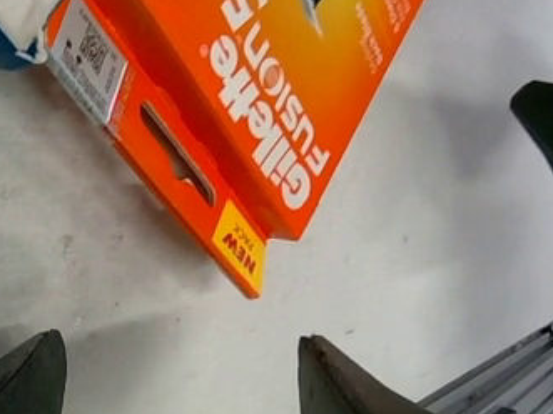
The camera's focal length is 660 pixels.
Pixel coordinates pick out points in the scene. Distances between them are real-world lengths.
I want to know how far pixel column 181, row 184 is from pixel column 269, row 341. Reply in plain English.
Measured in 3D, the distance from pixel column 181, row 184 to pixel column 269, row 341 is 0.097 meters.
Find the distance between pixel column 368, row 301 and the camera. Reply in plain English.
Relative to the camera, pixel column 368, row 301 sits at a depth of 0.295 meters.
Pixel column 156, row 281 is how far from the camera? Reply in plain English.
Looking through the camera, pixel column 156, row 281 is about 0.184 meters away.
